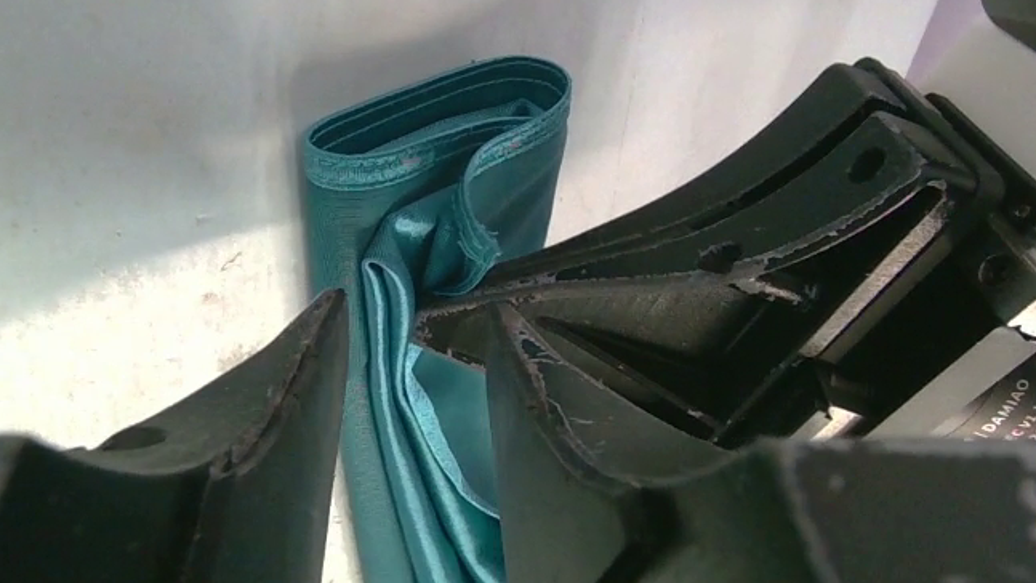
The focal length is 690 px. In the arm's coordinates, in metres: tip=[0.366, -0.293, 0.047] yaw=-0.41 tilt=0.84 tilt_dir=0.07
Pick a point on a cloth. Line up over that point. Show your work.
Cloth: at (431, 160)
Spot straight below the gripper: (336, 269)
Offset right in the image ≈ 0.024 m
Offset up in the image ≈ 0.023 m
Image right, in the arm's axes = (cos(yaw), sin(yaw)) = (cos(-0.41), sin(-0.41)) = (0.917, -0.399)
Image up, in the arm's axes = (-sin(yaw), cos(yaw)) = (0.399, 0.917)
Move = offset right * image right + offset up * image up = 0.024 * (0.917, -0.399) + 0.023 * (0.399, 0.917) = (0.031, 0.012) m
Goal = tip + move = (0.366, -0.293) + (0.031, 0.012) = (0.397, -0.281) m
Distance to move = sqrt(0.031^2 + 0.012^2) = 0.033 m
Already lined up (within 0.02 m)? 0.033 >= 0.02, so no
